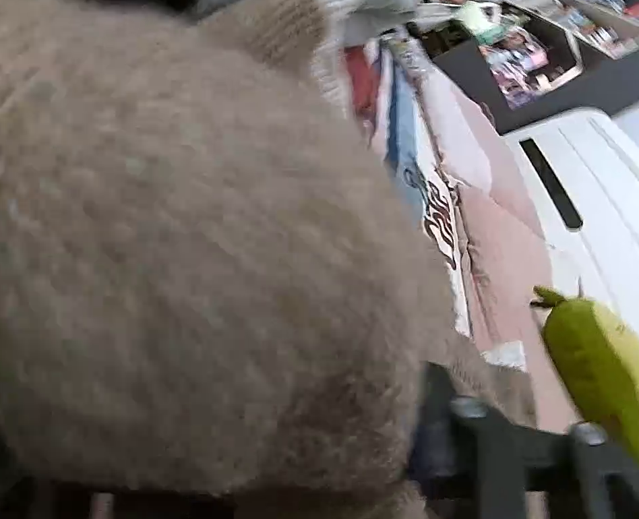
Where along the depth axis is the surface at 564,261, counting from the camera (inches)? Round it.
It's 35 inches away.
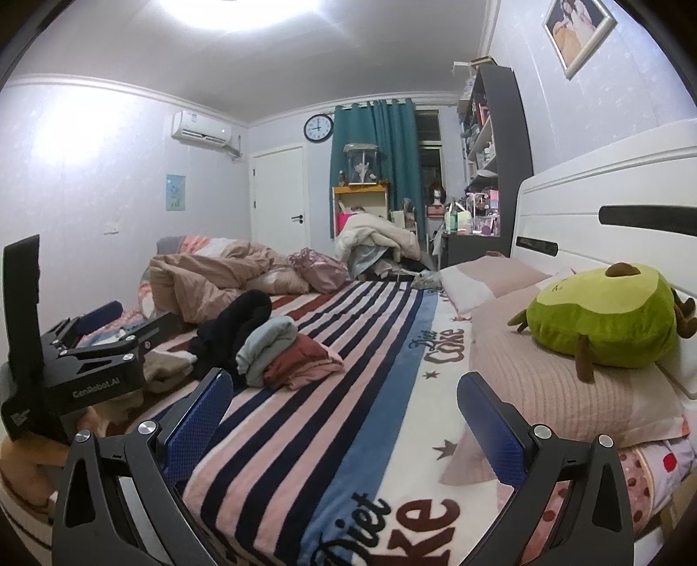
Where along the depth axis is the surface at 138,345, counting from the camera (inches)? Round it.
It's 5 inches away.
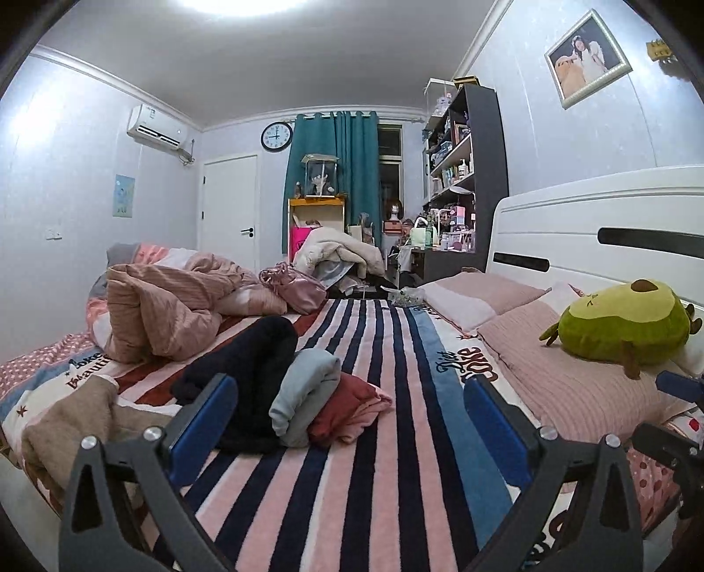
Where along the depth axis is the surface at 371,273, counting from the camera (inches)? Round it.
It's 84 inches away.
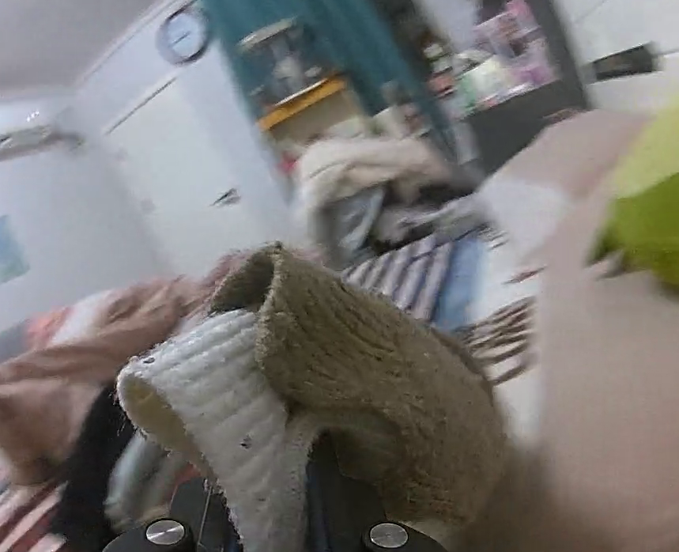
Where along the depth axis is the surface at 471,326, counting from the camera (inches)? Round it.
It's 29 inches away.
